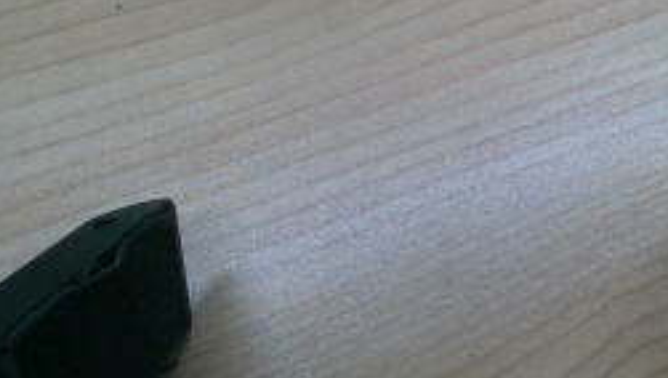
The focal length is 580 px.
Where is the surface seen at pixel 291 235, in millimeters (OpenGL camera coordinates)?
(-7, -8, -106)

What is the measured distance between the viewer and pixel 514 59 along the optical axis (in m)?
0.118

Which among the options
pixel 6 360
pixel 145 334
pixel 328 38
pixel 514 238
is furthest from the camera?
pixel 328 38

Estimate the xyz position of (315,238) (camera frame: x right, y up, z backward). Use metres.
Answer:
(-0.003, -0.009, -0.106)

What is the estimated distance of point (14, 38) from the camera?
134 millimetres

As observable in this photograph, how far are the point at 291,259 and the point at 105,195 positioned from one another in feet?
0.125

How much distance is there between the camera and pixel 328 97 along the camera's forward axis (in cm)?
11.9

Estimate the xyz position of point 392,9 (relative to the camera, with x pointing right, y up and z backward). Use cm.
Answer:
(1.3, 4.0, -12.7)

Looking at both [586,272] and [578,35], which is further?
[578,35]

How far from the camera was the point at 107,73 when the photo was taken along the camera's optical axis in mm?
127

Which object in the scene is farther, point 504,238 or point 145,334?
point 504,238

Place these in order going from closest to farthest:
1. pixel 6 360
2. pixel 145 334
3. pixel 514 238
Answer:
pixel 6 360 < pixel 145 334 < pixel 514 238

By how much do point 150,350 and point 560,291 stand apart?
0.065m

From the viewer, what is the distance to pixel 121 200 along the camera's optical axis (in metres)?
0.114

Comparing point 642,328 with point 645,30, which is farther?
point 645,30

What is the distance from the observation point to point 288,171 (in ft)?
0.368

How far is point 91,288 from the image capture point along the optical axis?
0.069 metres

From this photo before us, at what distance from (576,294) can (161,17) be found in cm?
10.4

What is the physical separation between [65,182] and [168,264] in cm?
4.4

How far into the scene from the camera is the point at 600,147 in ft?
0.350

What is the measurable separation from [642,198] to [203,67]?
0.301 ft

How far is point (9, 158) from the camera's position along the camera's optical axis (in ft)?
0.395
